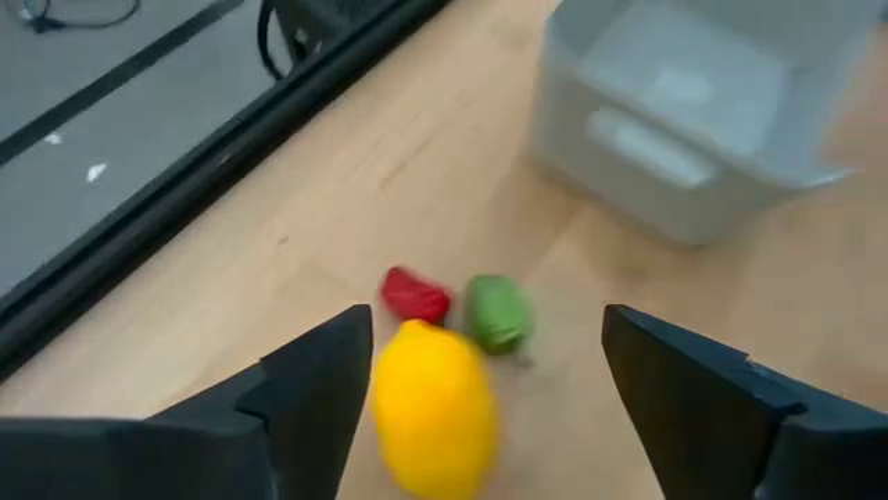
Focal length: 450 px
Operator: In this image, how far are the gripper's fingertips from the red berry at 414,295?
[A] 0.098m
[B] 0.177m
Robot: A
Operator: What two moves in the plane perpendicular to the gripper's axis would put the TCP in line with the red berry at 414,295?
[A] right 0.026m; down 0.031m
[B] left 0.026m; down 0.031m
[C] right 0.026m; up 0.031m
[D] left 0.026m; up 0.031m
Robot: B
